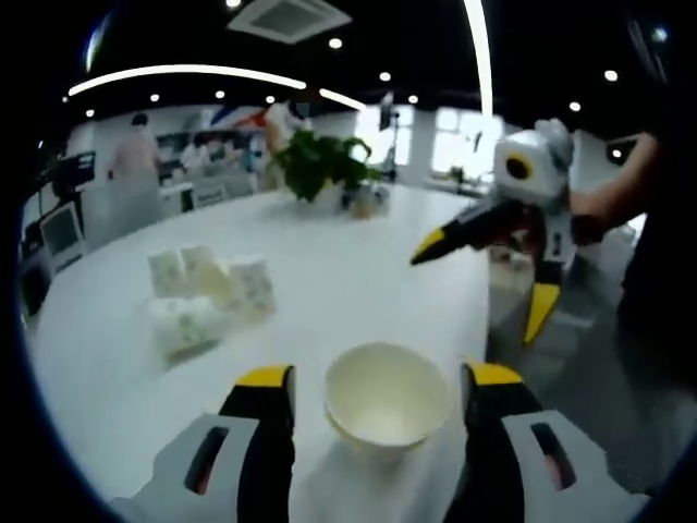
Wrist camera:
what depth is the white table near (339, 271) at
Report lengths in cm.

43

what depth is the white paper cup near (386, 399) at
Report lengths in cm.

11

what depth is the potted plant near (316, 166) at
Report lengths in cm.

65

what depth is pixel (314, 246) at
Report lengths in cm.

53

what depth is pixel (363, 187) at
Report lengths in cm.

74

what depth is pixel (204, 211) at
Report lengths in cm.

81

